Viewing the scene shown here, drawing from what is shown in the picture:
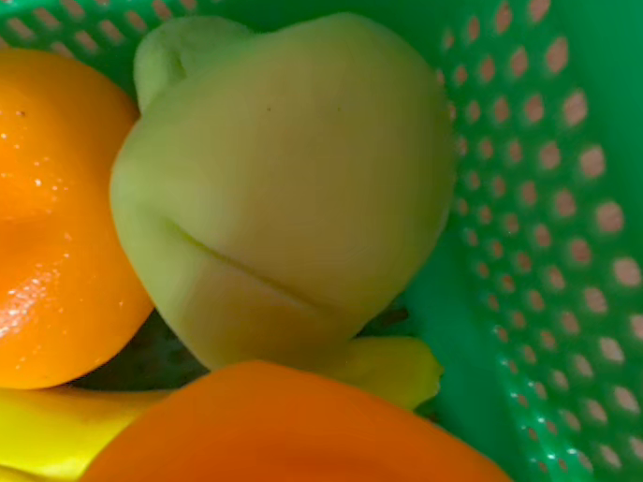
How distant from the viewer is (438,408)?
15.8cm

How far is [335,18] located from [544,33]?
0.038 m

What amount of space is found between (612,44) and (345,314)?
0.060 meters

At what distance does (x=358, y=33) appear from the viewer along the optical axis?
0.367ft

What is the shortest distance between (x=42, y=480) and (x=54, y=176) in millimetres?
68

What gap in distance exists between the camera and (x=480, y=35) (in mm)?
109

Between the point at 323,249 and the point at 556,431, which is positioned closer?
the point at 323,249

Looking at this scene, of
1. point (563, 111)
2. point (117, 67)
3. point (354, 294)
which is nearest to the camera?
point (563, 111)

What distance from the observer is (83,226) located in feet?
0.420

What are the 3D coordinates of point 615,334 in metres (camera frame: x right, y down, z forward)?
(0.045, 0.013, 0.098)

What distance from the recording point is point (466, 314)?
152 millimetres

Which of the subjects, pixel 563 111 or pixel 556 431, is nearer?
pixel 563 111

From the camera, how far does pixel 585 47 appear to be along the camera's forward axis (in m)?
0.082

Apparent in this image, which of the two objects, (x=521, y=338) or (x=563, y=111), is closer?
(x=563, y=111)

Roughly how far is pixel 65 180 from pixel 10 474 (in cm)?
7.0

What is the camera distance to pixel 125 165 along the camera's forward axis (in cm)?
11.4

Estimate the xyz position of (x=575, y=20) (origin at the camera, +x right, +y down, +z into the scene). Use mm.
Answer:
(32, -26, 82)

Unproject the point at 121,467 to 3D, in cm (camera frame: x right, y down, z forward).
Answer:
(-2.5, 2.6, 7.6)

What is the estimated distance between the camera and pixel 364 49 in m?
0.111

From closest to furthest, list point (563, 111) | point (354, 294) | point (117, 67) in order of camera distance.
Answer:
1. point (563, 111)
2. point (354, 294)
3. point (117, 67)

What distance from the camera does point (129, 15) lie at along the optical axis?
5.81 inches

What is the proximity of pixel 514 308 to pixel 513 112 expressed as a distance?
0.042 m

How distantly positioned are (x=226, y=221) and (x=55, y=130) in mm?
49
